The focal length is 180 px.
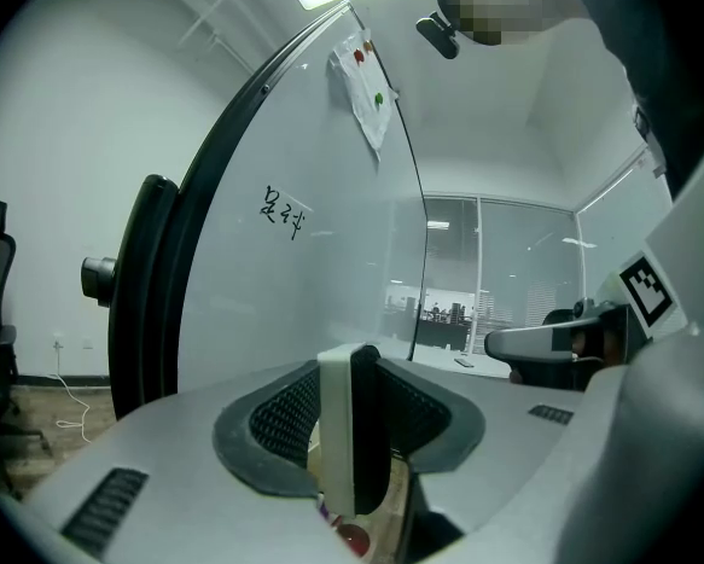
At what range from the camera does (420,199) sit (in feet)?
2.804

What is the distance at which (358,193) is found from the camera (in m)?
0.254

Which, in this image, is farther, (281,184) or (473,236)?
(473,236)

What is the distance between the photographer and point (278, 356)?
6.01 inches

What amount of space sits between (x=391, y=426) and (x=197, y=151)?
0.190m

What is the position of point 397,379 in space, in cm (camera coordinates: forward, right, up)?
(7.8, 2.1, -4.6)

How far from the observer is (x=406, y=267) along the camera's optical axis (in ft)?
2.090

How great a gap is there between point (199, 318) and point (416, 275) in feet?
2.886

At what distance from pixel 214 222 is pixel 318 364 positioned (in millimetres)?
105

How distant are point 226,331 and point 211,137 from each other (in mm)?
128

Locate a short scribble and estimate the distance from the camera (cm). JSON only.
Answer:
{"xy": [285, 214], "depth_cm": 14.3}

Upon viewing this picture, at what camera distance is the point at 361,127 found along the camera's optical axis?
0.238 meters

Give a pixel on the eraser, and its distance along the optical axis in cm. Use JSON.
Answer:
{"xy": [347, 429], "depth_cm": 9.0}

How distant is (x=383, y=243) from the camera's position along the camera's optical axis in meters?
0.380

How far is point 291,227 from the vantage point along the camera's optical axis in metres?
0.152

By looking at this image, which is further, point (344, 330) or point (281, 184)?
point (344, 330)

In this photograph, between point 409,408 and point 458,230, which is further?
point 458,230

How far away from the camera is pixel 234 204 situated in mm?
102

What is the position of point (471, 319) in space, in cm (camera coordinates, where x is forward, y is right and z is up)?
(164.8, 120.6, -38.7)
